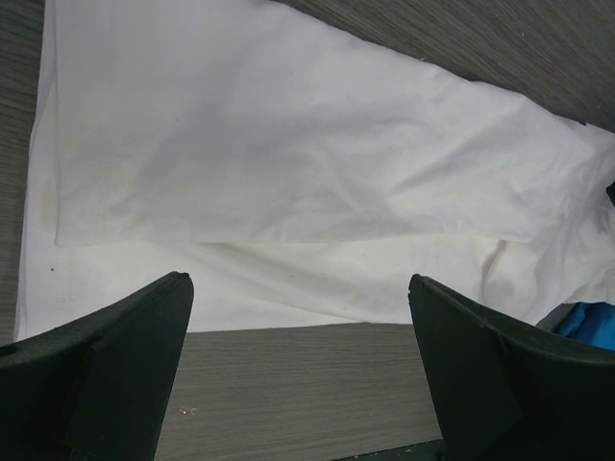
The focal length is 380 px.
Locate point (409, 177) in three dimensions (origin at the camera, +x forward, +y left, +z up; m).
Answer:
(0.295, -0.079, 0.043)

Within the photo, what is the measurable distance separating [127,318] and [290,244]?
17.4 cm

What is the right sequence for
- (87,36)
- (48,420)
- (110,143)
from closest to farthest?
(48,420) → (87,36) → (110,143)

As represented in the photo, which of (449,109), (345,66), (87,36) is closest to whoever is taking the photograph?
(87,36)

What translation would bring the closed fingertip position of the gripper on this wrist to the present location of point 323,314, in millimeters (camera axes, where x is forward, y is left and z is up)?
(155, -15, -48)

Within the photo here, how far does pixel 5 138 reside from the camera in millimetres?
172

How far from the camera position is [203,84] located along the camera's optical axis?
20.2cm

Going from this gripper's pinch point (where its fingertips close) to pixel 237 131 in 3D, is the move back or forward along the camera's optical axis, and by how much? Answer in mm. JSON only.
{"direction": "forward", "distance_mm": 71}

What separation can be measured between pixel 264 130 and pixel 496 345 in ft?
0.597

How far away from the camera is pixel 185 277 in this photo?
0.141 meters

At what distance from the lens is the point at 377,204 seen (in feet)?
0.945

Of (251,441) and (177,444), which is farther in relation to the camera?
(251,441)

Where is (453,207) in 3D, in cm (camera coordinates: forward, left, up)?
(32.1, -12.3, 2.1)

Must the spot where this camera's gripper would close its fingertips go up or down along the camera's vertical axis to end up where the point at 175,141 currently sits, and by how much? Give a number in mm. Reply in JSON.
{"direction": "up", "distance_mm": 68}

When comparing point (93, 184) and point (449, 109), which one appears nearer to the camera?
point (93, 184)

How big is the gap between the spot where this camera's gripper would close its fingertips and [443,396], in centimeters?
6.5

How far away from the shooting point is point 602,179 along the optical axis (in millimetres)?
401

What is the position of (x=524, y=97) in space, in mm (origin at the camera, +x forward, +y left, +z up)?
(305, -176, 111)

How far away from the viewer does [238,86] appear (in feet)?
0.692

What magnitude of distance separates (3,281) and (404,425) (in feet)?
1.371

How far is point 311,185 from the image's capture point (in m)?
0.256

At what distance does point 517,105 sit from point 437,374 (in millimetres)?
270

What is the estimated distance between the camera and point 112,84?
0.183m

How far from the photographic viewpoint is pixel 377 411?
401 mm

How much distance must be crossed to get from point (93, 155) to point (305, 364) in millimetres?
227

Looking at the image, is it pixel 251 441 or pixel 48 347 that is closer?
pixel 48 347

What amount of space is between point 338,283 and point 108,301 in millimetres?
163
